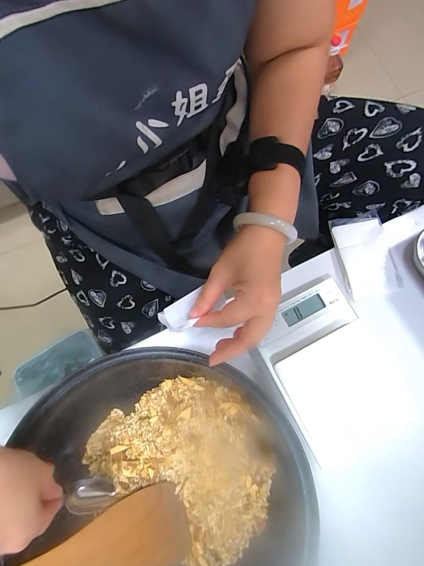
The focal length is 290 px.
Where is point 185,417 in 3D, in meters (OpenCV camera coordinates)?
(-0.034, 0.171, 0.366)

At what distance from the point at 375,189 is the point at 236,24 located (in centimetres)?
31.5

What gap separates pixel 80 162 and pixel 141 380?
26.5 centimetres

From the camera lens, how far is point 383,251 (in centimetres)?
43.9

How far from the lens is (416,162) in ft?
1.311

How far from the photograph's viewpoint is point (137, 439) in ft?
1.226

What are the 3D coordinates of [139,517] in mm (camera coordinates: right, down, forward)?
(-84, 272, 336)

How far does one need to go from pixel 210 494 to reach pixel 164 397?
123mm

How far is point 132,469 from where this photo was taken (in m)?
0.363

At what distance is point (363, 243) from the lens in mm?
436

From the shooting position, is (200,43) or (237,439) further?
(237,439)

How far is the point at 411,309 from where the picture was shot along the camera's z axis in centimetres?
43.1

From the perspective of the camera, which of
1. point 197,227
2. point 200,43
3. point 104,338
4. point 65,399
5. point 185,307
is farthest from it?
point 104,338

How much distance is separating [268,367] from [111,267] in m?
0.276

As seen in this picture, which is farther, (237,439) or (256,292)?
(237,439)

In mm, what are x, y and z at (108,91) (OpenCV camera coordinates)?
(-72, -132, 200)

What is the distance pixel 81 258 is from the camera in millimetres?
448

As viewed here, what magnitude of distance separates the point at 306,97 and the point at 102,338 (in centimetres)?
44.3

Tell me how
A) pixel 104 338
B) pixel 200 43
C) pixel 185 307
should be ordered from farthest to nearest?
1. pixel 104 338
2. pixel 185 307
3. pixel 200 43

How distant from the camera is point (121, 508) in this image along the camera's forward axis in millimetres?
336

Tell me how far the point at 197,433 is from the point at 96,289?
25.8 cm

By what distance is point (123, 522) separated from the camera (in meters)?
0.329

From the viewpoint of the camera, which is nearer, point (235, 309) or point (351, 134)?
point (235, 309)
